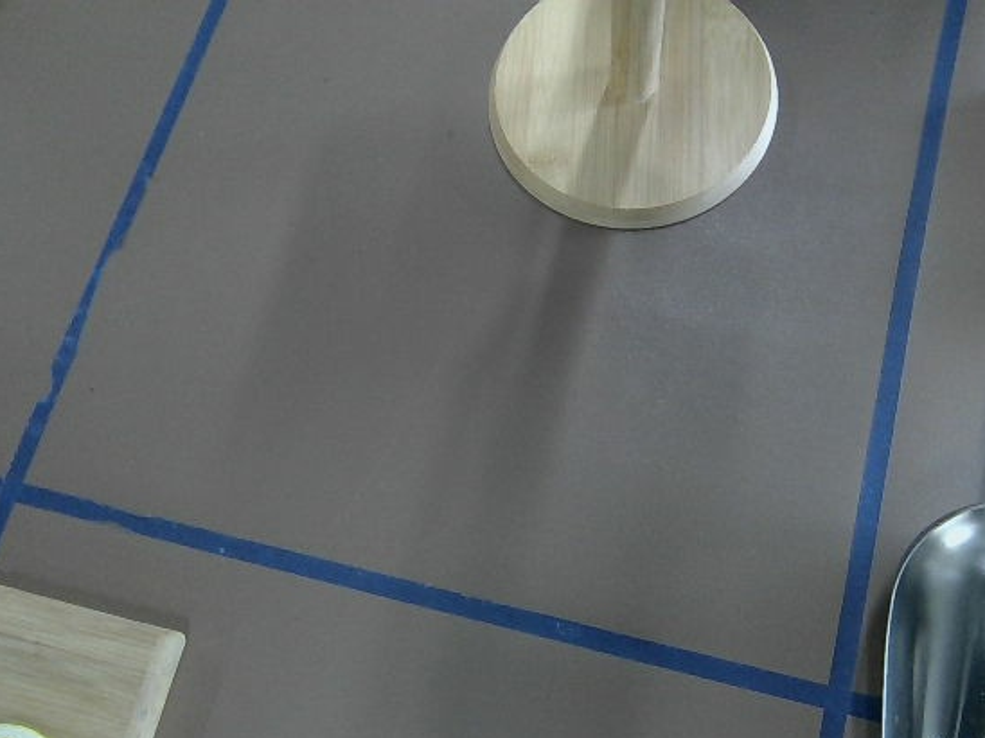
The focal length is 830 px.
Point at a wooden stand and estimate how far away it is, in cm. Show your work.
Position in the image: (633, 106)
Opposite edges: (489, 114), (775, 114)
Size in pixels = 775 - 489 = 286 px
Real size ≈ 14.8 cm
Distance = focal length × real size / size in pixels = 830 × 14.8 / 286 = 43.0 cm
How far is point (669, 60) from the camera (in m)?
0.437
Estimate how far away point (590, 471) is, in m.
0.395
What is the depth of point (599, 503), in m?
0.390
